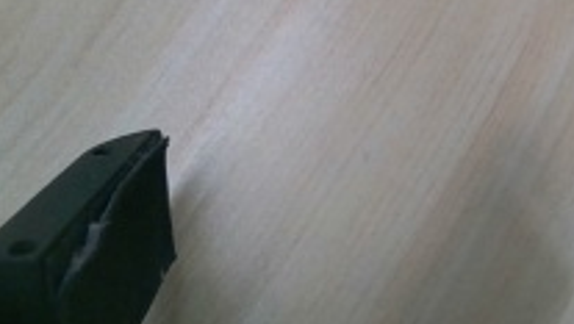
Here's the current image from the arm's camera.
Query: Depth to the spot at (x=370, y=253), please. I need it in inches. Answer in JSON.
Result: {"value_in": 4.4}
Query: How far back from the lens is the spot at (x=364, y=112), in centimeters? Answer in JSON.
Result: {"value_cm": 11.9}
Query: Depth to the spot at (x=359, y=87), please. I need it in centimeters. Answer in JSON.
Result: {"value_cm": 12.1}
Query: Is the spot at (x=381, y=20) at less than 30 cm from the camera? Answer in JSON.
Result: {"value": true}
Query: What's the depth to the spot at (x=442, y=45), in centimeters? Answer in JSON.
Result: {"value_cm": 12.3}
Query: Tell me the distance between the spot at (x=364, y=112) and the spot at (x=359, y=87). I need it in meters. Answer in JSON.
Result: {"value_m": 0.005}
